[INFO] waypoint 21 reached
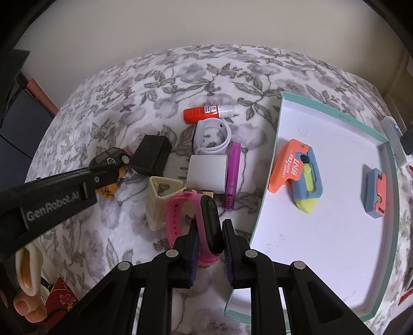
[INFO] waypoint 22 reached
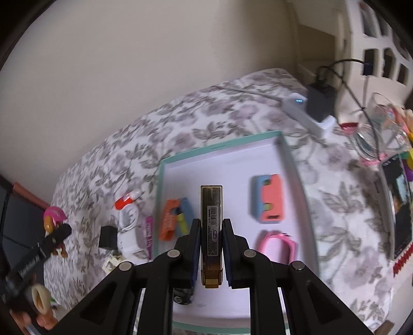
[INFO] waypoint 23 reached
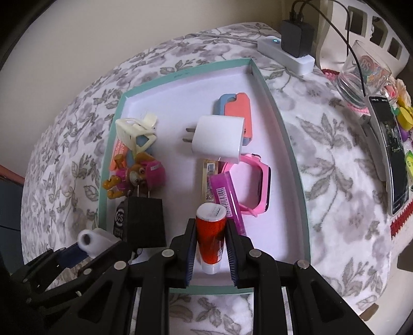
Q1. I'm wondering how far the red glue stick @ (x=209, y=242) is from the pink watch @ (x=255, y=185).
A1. 8.0 cm

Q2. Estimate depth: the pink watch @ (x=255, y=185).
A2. 16.0 cm

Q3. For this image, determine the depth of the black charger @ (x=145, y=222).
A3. 13.7 cm

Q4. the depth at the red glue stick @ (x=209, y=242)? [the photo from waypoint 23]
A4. 10.9 cm

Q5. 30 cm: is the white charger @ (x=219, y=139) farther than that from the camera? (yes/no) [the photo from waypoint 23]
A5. No

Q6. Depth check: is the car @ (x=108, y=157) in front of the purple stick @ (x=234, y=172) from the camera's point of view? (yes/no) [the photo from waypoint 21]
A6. Yes

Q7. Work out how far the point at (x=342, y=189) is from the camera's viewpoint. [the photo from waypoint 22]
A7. 18.5 cm

